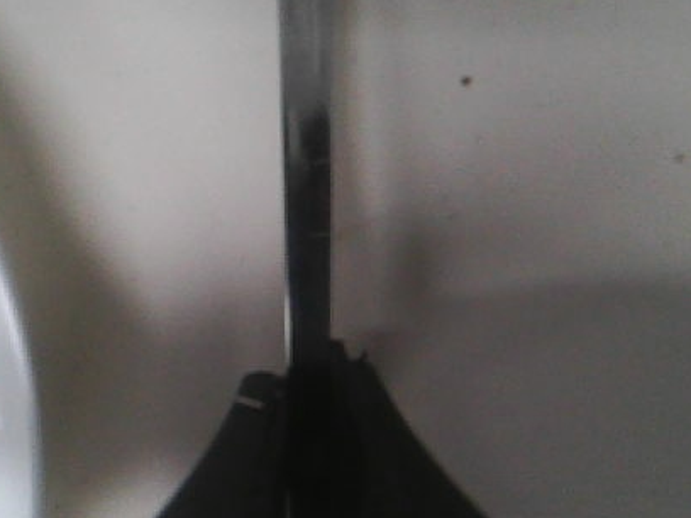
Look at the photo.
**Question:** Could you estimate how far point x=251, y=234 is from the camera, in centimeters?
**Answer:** 13.1 cm

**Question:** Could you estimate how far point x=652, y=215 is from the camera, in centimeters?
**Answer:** 13.1 cm

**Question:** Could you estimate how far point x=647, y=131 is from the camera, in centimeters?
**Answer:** 12.9 cm

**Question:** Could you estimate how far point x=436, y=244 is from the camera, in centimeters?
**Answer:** 13.2 cm

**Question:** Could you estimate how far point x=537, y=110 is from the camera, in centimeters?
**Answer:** 12.8 cm

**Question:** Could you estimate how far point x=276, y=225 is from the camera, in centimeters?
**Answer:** 13.1 cm

